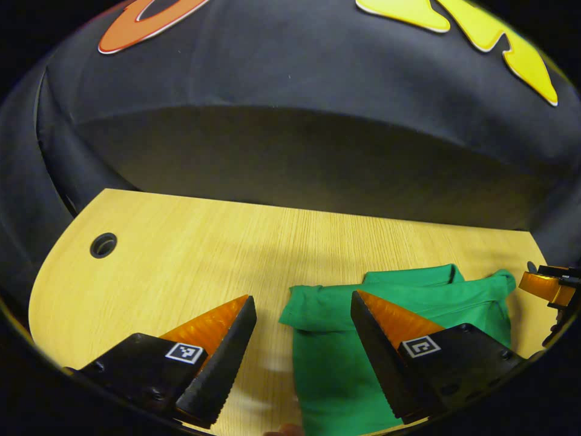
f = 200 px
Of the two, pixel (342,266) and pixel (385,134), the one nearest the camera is pixel (385,134).
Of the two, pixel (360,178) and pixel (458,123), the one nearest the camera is pixel (458,123).
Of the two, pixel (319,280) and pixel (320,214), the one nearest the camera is pixel (319,280).
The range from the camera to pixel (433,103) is 12 cm.
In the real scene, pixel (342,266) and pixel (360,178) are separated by 13 cm, point to point.
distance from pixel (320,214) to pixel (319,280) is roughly 12 cm
